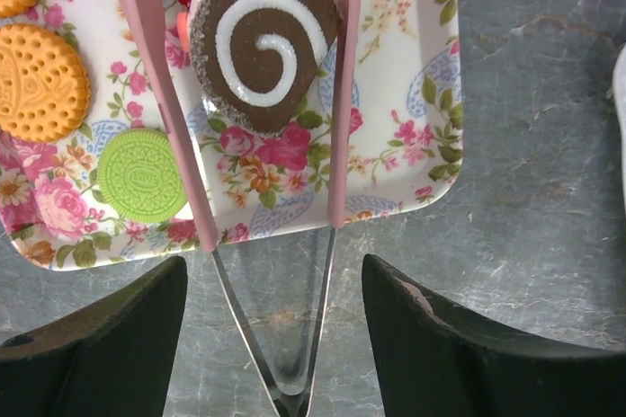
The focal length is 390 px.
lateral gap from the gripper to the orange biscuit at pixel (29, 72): left: 10 cm
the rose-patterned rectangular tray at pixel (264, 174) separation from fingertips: 5 cm
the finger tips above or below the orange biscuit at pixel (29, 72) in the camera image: below
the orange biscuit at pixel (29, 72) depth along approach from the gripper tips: 7 cm
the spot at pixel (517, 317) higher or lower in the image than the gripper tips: lower
